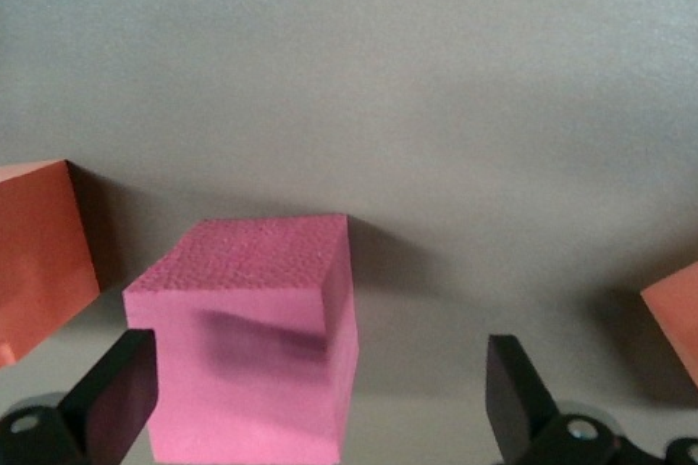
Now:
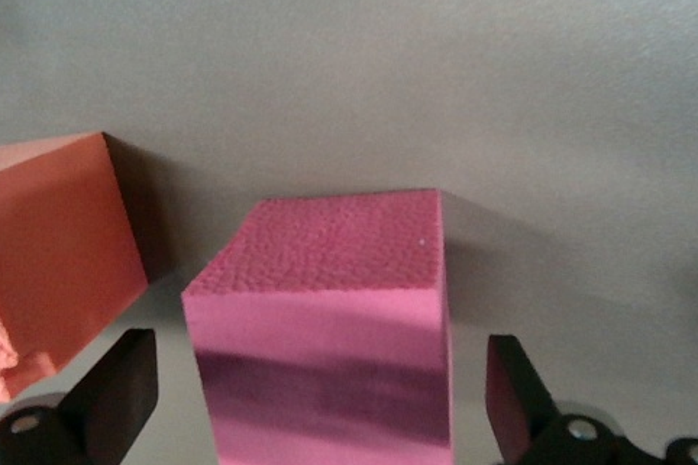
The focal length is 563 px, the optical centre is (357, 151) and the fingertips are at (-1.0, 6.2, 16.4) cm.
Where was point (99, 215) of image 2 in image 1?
[59, 229]
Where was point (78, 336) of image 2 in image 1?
[37, 330]
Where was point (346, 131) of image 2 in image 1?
[273, 163]
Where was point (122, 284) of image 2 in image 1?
[77, 288]
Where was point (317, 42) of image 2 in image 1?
[253, 87]
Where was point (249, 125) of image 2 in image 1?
[191, 157]
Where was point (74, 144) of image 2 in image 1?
[41, 169]
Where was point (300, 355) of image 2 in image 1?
[216, 341]
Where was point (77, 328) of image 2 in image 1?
[36, 322]
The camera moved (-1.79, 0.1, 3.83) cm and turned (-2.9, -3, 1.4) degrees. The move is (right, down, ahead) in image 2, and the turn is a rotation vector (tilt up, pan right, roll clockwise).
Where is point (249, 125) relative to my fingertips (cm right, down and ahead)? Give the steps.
Match in image 1: (191, 157)
Lens distortion: small
Corrected for the turn = (191, 157) rotated by (2.9, 3, -1.4) degrees = (222, 132)
Shift in x = 222 - 249 = -27 px
Pixels from centre = 222 - 357 = -135 px
Depth = (focal length * move right - pixels from centre * move ahead) / shift = (563 * (-1.79) - (-135) * 3.83) / (-27) = (-1007.77 - (-517.05)) / (-27) = -490.72 / (-27) = 18.2 cm
Right of the camera = (x - centre x) * depth / focal length = (249 - 357) * 18.2 / 563 = -3.5 cm
Down from the camera = (y - centre y) * depth / focal length = (125 - 151) * 18.2 / 563 = -0.8 cm
Offset = (right, down, depth) - fingertips = (-3.5, -0.8, 18.2) - (-1.0, 6.2, 16.4) = (-2.5, -7.0, 1.8) cm
Is that point where the fingertips would close? no
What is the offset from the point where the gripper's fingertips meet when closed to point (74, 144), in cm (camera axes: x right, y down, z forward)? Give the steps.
Match in image 1: (41, 169)
Lens distortion: small
Corrected for the turn = (41, 169) rotated by (2.9, 3, -1.4) degrees = (79, 148)
Shift in x = 79 - 74 = 5 px, too small to triangulate
Depth by eye ~ 17.5 cm
Right of the camera = (x - centre x) * depth / focal length = (74 - 357) * 17.5 / 563 = -8.8 cm
Down from the camera = (y - centre y) * depth / focal length = (144 - 151) * 17.5 / 563 = -0.2 cm
Offset = (right, down, depth) - fingertips = (-8.8, -0.2, 17.5) - (-1.0, 6.2, 16.4) = (-7.8, -6.4, 1.1) cm
Is that point where the fingertips would close? no
